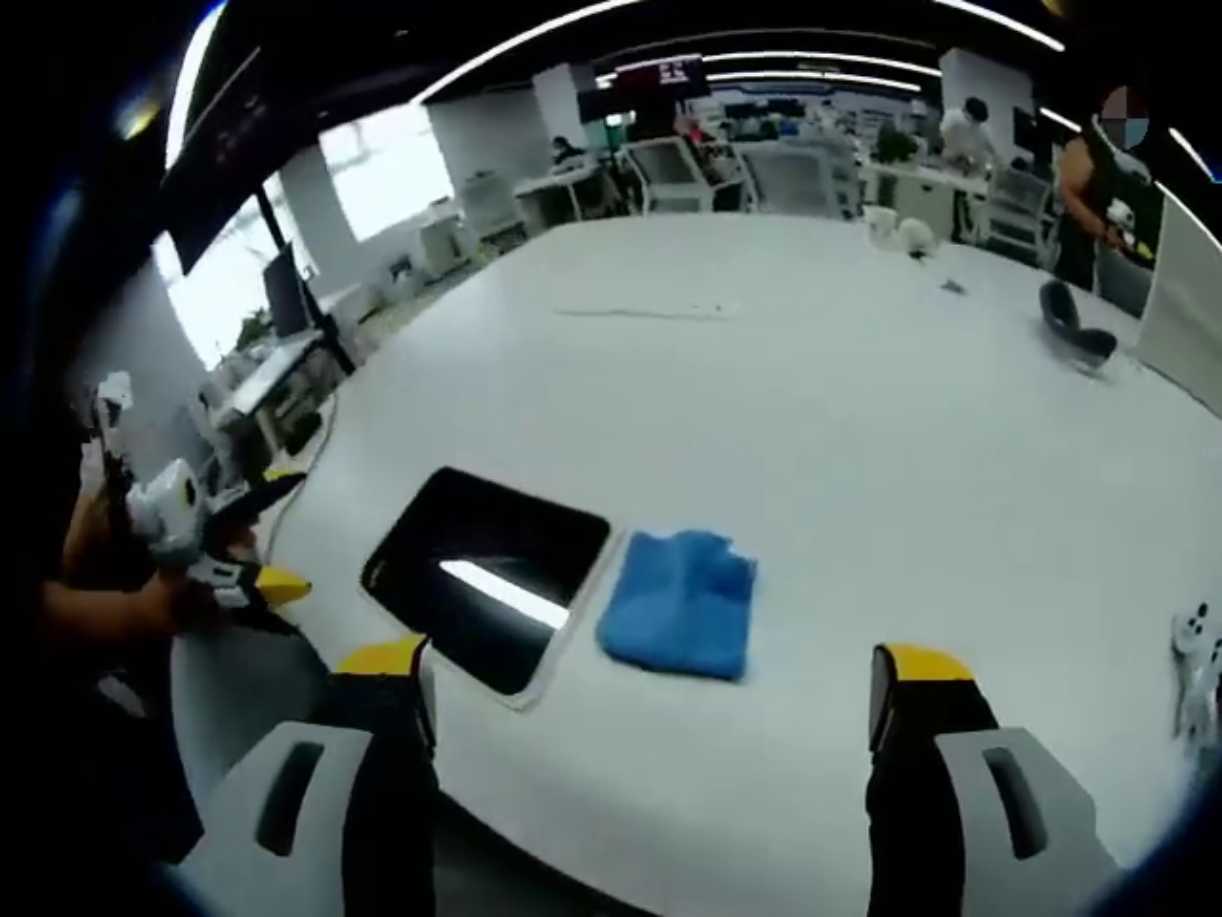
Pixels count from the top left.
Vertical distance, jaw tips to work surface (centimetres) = 13
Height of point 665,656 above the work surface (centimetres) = 2
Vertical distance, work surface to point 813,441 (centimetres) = 0
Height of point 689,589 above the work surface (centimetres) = 2
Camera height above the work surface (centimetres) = 26
